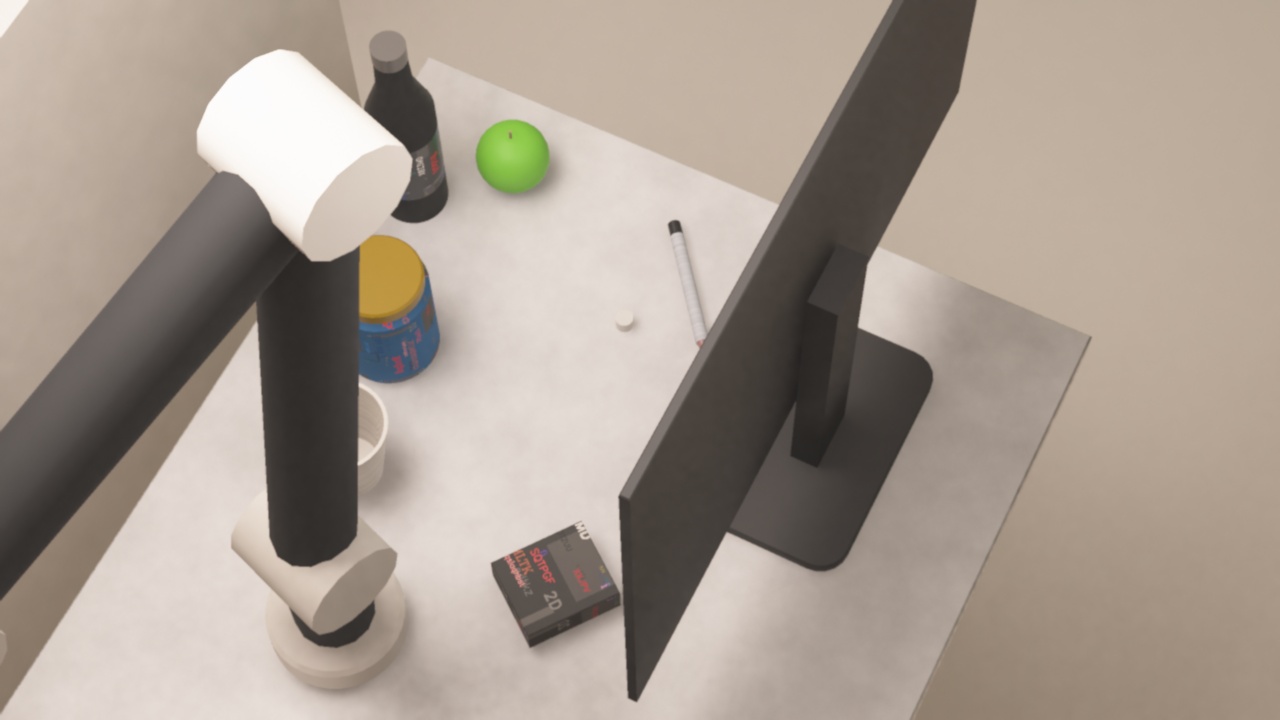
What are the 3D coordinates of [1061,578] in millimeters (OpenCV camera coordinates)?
(486, 252, 2716)

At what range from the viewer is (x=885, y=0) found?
10.131 feet

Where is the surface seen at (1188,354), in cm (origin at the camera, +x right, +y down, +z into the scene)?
(66.3, -0.7, 284.6)

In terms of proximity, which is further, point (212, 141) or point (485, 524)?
point (485, 524)

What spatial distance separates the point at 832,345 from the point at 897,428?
9.24 inches

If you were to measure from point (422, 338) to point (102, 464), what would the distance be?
58.4 centimetres

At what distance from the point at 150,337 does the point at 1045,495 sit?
159.4 cm

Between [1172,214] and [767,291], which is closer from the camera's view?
[767,291]

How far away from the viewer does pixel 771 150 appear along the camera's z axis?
2.984 m

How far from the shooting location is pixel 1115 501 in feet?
9.052

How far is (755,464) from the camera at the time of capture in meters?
1.827

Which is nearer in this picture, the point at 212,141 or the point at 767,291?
the point at 212,141

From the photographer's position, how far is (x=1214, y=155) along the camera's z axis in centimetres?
297.4

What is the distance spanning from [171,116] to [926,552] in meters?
0.723

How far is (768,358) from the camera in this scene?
1.684m

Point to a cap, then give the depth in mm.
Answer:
(624, 320), 2026 mm

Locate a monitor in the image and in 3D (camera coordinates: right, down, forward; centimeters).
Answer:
[796,354], at (11.9, -0.4, 179.1)

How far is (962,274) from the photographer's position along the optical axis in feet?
9.514

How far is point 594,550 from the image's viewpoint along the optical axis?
6.271ft
